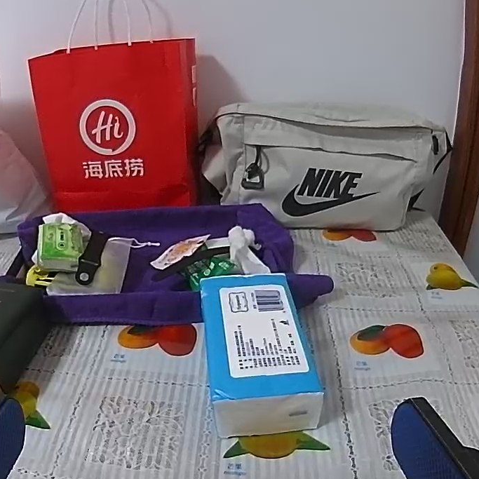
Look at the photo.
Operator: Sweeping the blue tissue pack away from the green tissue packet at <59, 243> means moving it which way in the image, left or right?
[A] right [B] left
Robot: [A] right
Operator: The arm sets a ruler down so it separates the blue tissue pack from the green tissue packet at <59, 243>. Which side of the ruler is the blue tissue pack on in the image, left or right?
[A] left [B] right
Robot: [B] right
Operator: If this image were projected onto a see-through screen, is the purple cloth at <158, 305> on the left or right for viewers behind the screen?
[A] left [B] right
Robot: [B] right
